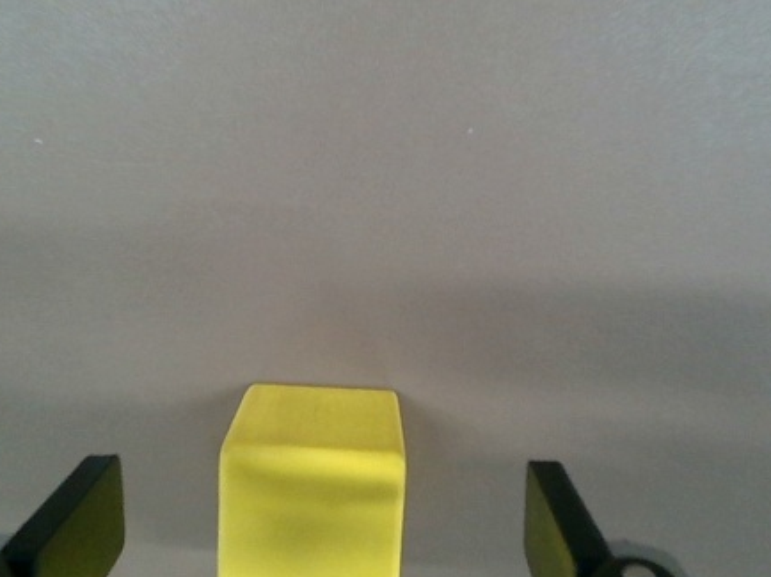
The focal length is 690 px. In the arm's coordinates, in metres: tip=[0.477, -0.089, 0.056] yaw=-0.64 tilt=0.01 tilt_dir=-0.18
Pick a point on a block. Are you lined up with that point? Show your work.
Block: at (313, 460)
Going straight down, the gripper lands at: (333, 440)
Error right in the picture ≈ -0.005 m
Error up in the picture ≈ -0.003 m
Picture right, in the arm's axes = (cos(yaw), sin(yaw)) = (cos(-0.64), sin(-0.64)) = (0.802, -0.597)
Picture up, in the arm's axes = (-sin(yaw), cos(yaw)) = (0.597, 0.802)
Move = error right × picture right + error up × picture up = -0.005 × (0.802, -0.597) + (-0.003) × (0.597, 0.802) = (-0.006, 0.001) m
New position = tip + move = (0.477, -0.089) + (-0.006, 0.001) = (0.471, -0.088) m
Length of the move = √((-0.006)² + 0.001²) = 0.006 m
Lined up (within 0.02 m)? 0.006 < 0.02, so yes
